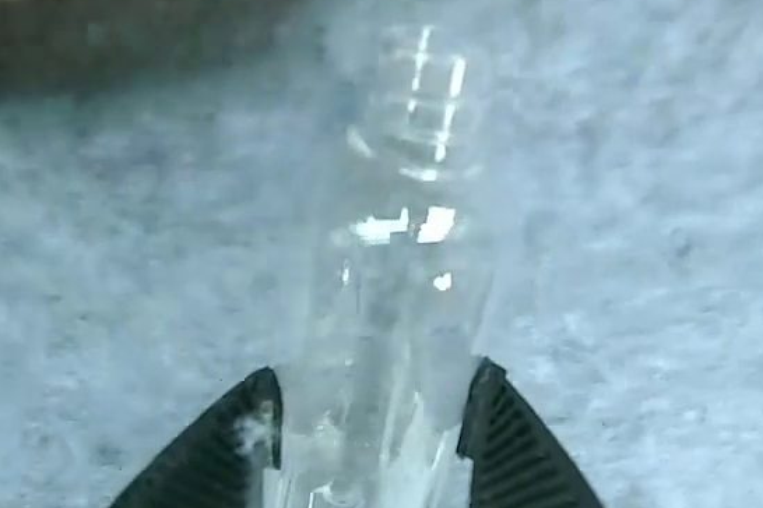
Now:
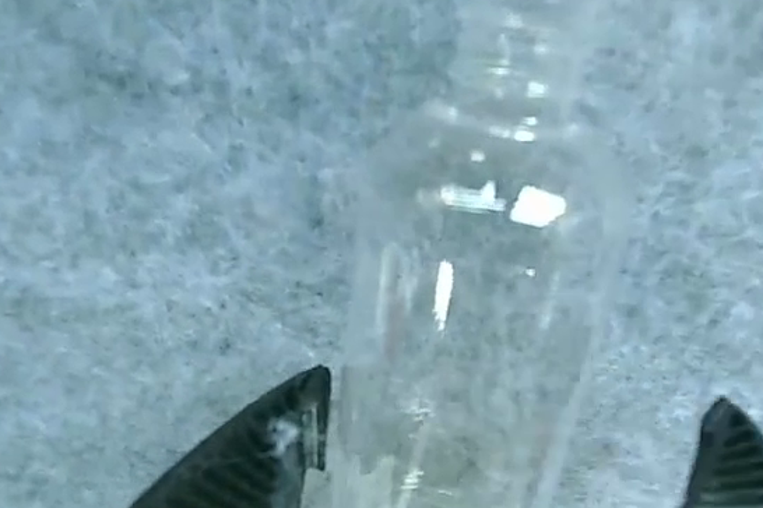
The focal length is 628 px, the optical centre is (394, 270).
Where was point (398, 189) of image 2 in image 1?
moved
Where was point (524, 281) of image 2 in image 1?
moved
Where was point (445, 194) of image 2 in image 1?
moved
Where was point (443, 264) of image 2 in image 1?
moved
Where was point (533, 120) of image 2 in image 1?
moved
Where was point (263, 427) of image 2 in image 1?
on the gripper
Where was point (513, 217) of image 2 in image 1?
moved
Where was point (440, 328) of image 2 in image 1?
moved
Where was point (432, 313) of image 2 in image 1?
moved
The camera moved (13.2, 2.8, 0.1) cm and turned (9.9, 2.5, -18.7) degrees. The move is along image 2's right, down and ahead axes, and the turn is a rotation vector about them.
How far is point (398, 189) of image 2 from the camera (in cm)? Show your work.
Same point in image 1: it moved, so can't triangulate
Depth ≈ 11.6 cm
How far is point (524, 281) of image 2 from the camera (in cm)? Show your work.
Same point in image 1: it moved, so can't triangulate
Depth ≈ 12.3 cm
